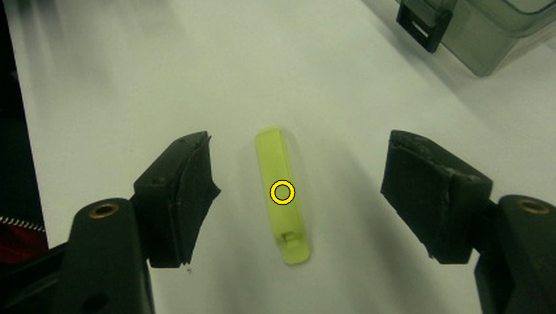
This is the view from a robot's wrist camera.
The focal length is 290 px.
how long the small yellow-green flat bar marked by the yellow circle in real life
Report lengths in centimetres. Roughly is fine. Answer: approx. 7 cm
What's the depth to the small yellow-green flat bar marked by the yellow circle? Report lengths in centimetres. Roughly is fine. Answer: approx. 13 cm
